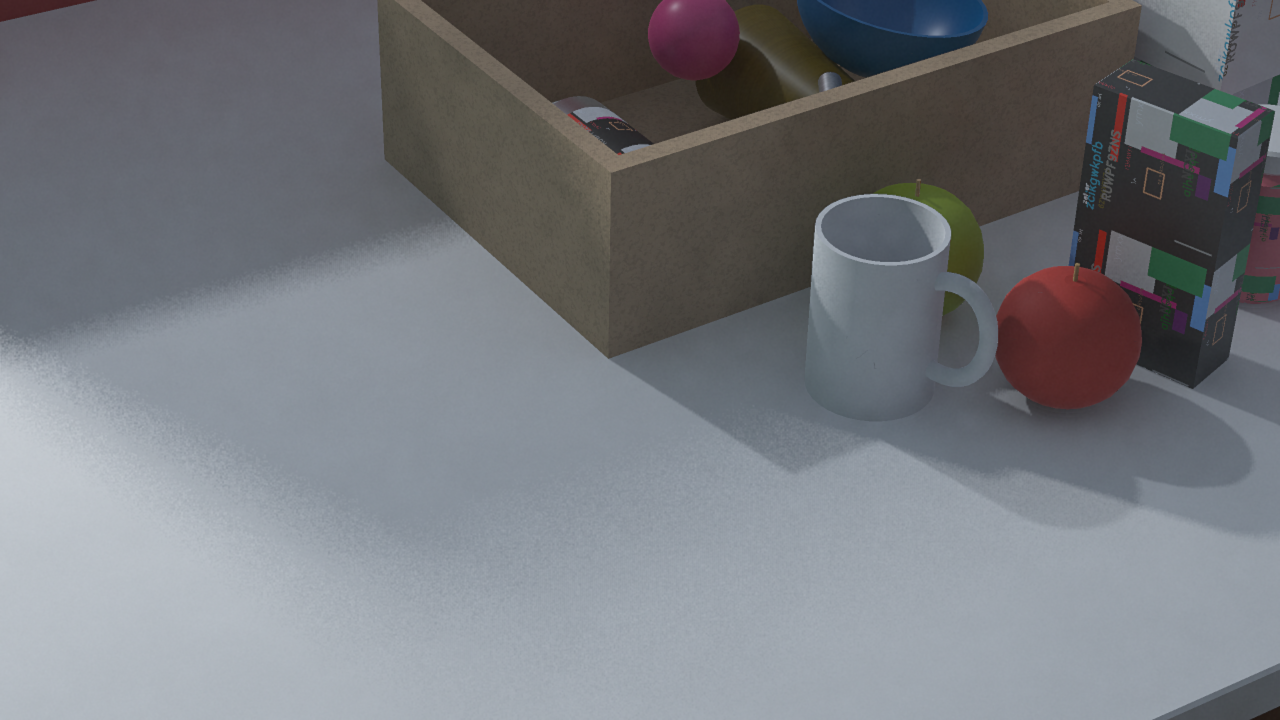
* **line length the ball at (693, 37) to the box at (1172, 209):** 0.33 meters.
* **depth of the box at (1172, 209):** 1.32 meters.
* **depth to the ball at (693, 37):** 1.50 meters.
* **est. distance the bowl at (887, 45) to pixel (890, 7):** 0.11 meters.
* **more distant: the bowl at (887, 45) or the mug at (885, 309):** The bowl.
